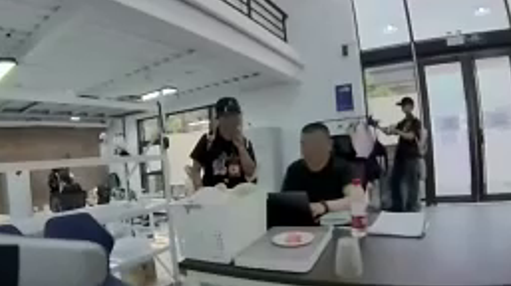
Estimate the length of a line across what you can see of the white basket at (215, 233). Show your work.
True span ≈ 20.2 cm
Edge pixels: (216, 202), (229, 261)
Span in the image = √((229 - 216)² + (261 - 202)²) = 60 px
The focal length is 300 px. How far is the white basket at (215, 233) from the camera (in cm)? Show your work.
Distance from the camera = focal length × true span / span in the image = 300 × 20.2 / 60 = 101.0 cm
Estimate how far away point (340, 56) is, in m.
4.81
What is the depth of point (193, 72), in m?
4.93
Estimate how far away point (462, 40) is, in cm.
402.9
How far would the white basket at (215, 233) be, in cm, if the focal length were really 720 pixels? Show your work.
Distance from the camera = focal length × true span / span in the image = 720 × 20.2 / 60 = 242.4 cm
